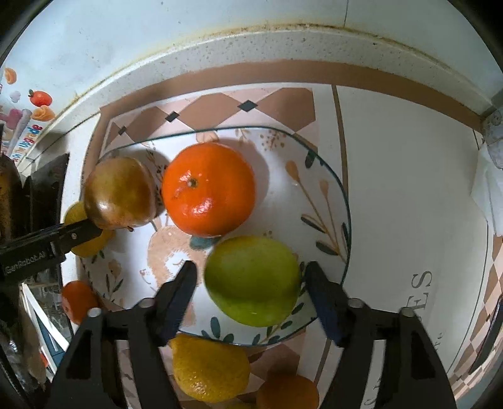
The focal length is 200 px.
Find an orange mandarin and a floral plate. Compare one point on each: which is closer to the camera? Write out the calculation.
Orange mandarin: at (209, 189), depth ~ 10.4 cm
Floral plate: at (317, 195), depth ~ 12.5 cm
Compare the depths: 10.4 < 12.5
Answer: orange mandarin
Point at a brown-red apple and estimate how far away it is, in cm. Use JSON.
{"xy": [121, 193], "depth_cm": 11.4}
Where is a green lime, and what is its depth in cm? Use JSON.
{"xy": [253, 280], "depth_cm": 9.2}
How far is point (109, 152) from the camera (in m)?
0.162
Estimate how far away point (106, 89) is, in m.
0.172
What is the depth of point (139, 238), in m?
0.166
